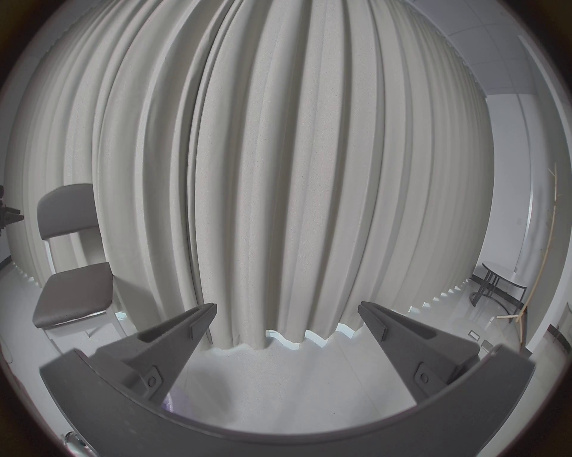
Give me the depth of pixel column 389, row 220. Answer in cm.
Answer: It's 59.1 centimeters away.
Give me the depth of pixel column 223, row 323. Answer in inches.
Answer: It's roughly 22.6 inches from the lens.
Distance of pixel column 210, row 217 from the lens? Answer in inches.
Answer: 17.3 inches from the camera.
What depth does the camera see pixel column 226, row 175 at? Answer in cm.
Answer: 44.3 centimeters or so.
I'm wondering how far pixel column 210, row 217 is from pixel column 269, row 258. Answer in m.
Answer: Roughly 0.244 meters in a straight line.
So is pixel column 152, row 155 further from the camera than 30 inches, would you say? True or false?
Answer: false
